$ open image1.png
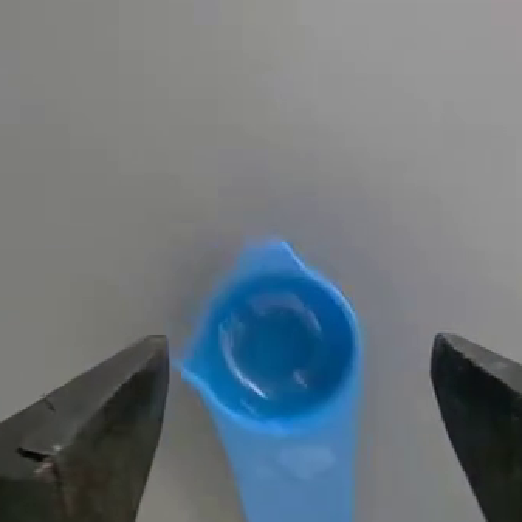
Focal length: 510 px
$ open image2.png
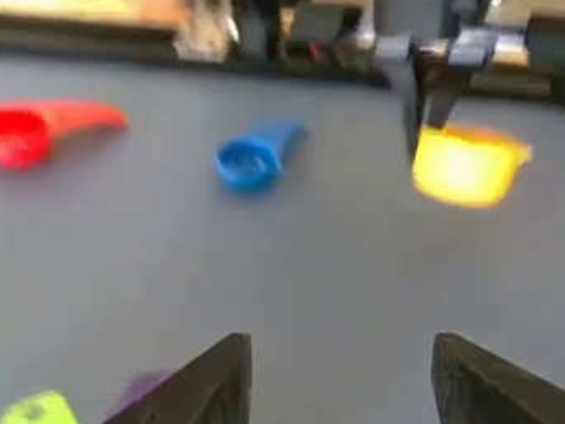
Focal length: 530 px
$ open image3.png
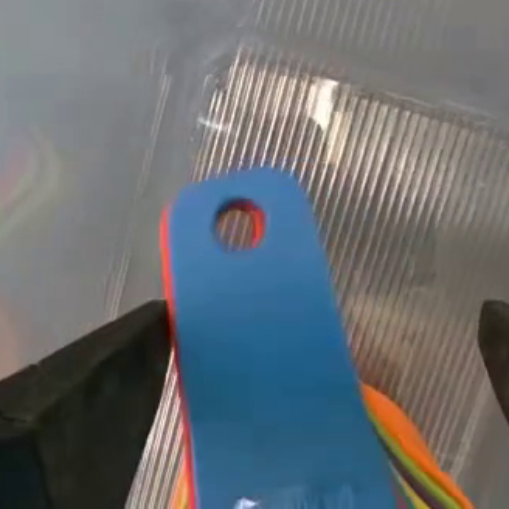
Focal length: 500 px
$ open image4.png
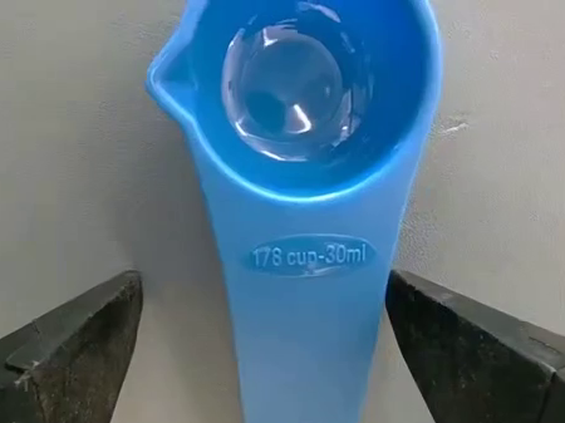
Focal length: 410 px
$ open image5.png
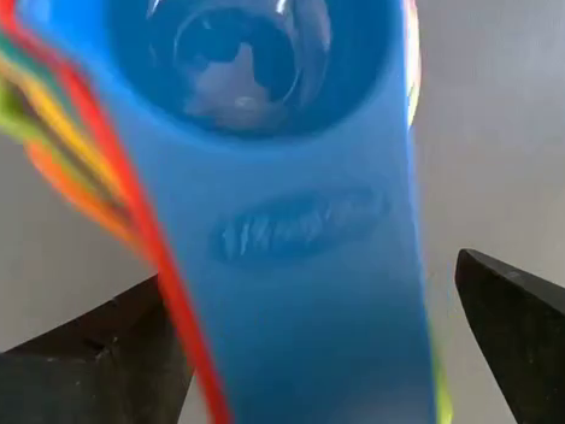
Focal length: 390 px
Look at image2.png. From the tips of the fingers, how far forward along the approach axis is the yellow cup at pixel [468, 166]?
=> 227 millimetres
